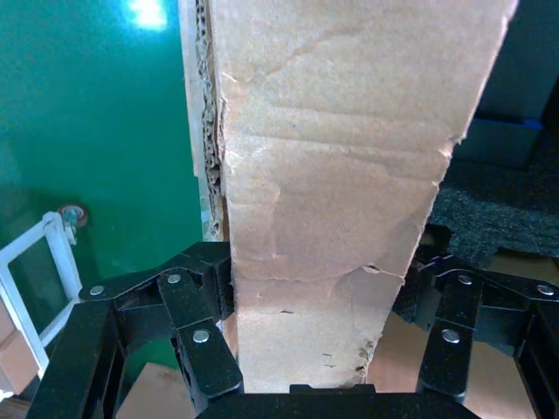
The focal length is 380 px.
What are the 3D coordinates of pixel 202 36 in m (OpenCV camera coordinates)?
(-0.029, -0.065, 0.142)

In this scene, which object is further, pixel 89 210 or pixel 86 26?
pixel 89 210

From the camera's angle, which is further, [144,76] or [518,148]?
[144,76]

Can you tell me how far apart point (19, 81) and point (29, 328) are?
0.822 meters

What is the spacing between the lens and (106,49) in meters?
1.123

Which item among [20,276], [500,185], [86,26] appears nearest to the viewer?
[500,185]

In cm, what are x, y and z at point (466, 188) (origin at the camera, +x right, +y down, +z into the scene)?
(16.7, -1.8, 33.8)

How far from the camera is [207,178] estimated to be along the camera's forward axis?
181 mm

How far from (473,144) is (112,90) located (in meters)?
1.132

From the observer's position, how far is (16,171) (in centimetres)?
149.3

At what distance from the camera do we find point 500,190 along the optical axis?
0.335 metres

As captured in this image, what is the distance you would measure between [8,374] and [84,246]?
587mm

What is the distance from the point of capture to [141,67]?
3.710 feet

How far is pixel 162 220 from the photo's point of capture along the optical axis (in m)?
1.441

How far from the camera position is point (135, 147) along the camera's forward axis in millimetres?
1293

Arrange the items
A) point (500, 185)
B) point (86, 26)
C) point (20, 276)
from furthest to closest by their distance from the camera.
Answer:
point (20, 276) > point (86, 26) > point (500, 185)

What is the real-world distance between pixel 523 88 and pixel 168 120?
104.4cm

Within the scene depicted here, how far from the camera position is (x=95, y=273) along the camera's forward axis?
5.618ft

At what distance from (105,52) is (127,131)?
0.810 feet

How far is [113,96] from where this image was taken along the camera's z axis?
120.6cm

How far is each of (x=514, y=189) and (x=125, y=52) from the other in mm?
1115

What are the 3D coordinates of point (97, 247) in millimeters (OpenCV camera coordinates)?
(-779, 163, 1620)

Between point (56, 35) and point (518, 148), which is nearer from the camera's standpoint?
point (518, 148)
